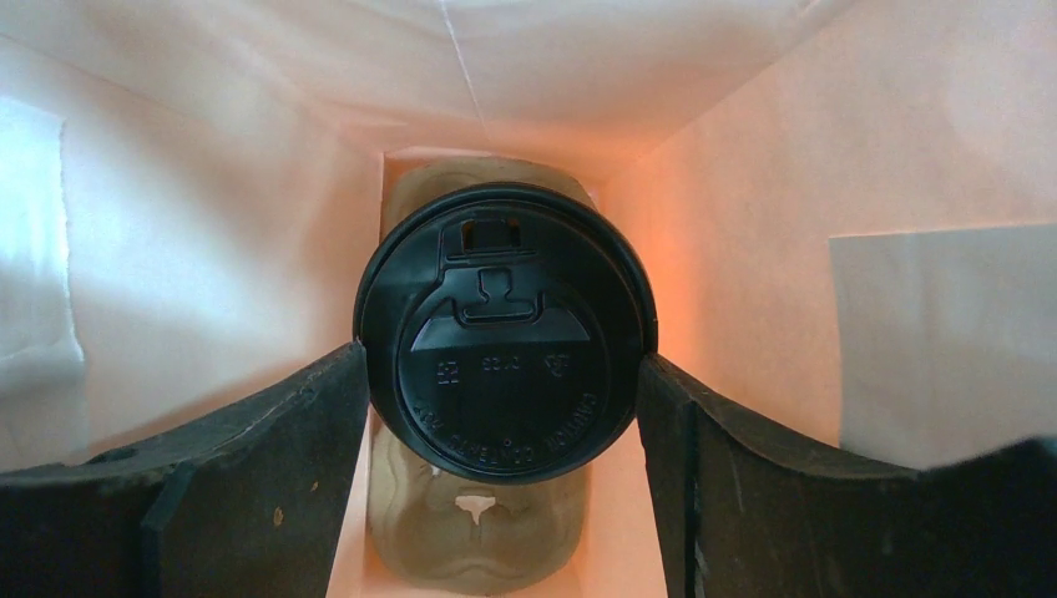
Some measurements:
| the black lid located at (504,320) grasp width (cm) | 8 |
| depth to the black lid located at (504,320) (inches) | 6 |
